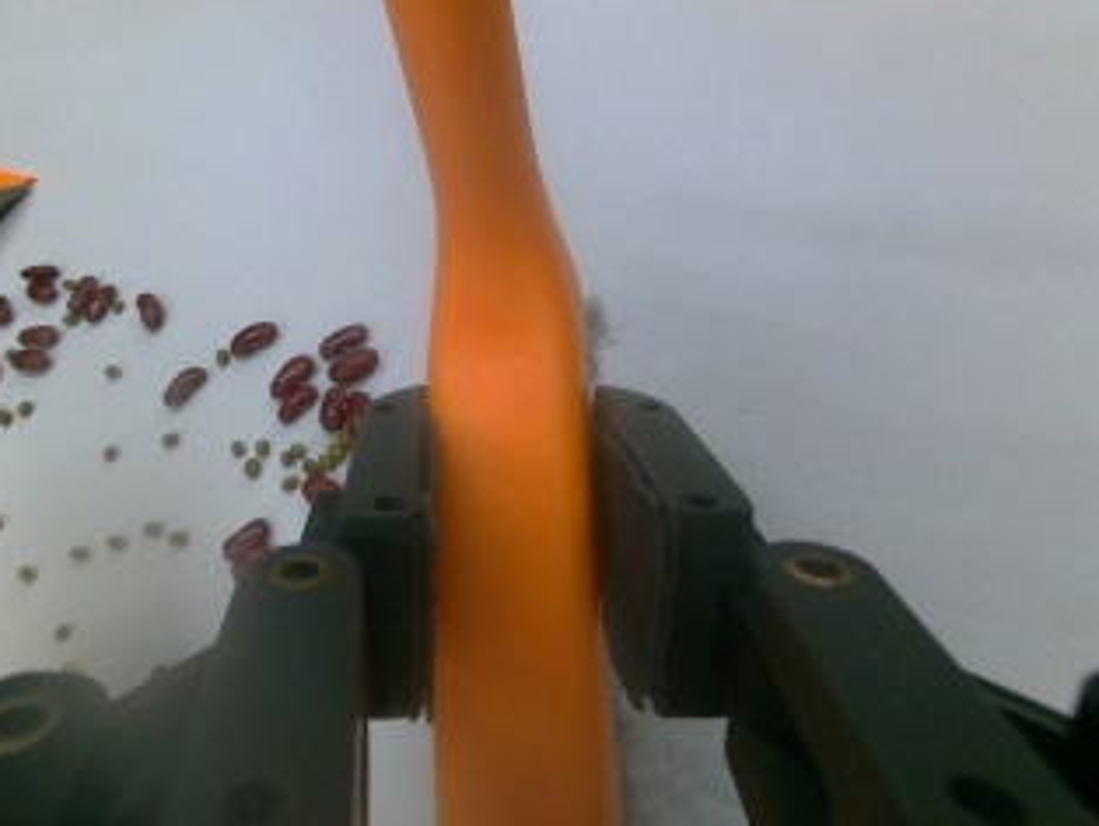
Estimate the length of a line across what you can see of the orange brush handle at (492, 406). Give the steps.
Real size ≈ 2.0 cm
Opposite edges: (430, 410), (587, 400)
Size in the image = √((587 - 430)² + (410 - 400)²) = 157 px
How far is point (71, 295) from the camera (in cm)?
28.4
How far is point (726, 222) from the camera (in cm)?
22.3
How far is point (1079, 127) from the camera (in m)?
0.21
